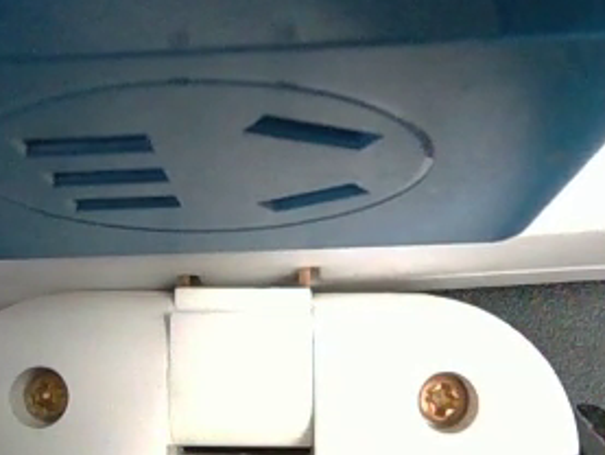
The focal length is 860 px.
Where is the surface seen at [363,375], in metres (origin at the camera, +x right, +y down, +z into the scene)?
(0.006, 0.014, 0.086)

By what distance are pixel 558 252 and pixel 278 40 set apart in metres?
0.061

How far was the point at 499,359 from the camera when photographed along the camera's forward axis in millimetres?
87

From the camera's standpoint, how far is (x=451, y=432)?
86 mm

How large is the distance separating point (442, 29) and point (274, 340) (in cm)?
4.9

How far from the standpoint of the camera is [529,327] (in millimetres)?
110

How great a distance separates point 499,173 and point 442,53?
20 mm

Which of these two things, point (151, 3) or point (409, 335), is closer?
point (151, 3)

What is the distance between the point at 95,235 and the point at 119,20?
35 millimetres

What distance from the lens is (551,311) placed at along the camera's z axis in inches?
4.36

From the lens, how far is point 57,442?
0.084 meters

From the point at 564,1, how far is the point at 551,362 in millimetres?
75

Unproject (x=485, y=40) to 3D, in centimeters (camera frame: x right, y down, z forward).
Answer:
(0.9, -1.0, 4.5)

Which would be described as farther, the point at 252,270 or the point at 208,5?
the point at 252,270

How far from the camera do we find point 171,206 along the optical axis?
66 millimetres

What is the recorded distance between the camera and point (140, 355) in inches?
3.38

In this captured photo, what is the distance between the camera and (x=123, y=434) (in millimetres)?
85

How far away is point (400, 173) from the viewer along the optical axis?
0.062 meters

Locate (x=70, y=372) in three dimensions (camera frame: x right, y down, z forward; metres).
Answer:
(-0.023, 0.014, 0.085)
